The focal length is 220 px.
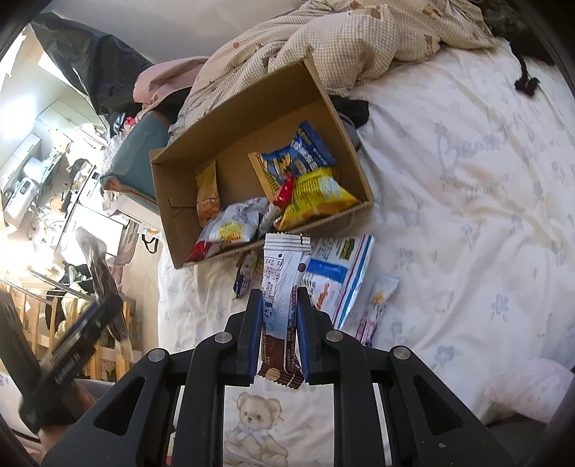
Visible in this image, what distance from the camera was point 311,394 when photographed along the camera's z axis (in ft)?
0.673

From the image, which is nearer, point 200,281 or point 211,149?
point 211,149

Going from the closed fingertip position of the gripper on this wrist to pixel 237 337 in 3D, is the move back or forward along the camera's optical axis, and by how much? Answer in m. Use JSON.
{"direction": "back", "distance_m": 0.052}

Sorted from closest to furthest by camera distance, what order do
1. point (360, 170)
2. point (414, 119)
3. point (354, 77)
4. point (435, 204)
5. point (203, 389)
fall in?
point (203, 389)
point (360, 170)
point (435, 204)
point (414, 119)
point (354, 77)

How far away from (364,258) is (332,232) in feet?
0.223

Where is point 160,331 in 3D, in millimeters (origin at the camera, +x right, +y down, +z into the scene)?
(-256, 202, 401)

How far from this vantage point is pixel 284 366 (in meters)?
0.100

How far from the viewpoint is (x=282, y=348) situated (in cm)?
10.2

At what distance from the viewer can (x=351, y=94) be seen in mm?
354

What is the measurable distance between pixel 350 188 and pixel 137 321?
1809 millimetres

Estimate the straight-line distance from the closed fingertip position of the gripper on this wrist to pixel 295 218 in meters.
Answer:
0.140

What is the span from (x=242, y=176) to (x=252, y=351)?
0.316m

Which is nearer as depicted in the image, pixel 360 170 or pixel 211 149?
pixel 360 170

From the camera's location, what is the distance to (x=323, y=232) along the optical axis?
0.939ft

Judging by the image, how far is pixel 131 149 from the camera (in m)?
0.574

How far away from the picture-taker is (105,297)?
16.2 cm

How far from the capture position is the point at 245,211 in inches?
11.99

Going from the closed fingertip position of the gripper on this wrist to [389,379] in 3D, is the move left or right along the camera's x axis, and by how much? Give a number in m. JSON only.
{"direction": "right", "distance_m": 0.036}

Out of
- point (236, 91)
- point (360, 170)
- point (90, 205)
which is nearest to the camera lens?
point (360, 170)

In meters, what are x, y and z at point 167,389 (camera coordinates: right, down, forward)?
(-0.037, 0.050, 0.054)

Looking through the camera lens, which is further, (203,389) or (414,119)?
(414,119)

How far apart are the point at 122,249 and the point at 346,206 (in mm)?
2771

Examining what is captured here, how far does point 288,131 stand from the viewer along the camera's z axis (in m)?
0.307

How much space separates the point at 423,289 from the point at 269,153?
26.6 centimetres

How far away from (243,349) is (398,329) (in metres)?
0.188

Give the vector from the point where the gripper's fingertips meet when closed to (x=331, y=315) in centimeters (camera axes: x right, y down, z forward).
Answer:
(4.9, 3.7, 6.9)

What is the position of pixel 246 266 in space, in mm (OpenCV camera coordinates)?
(-46, 40, 318)
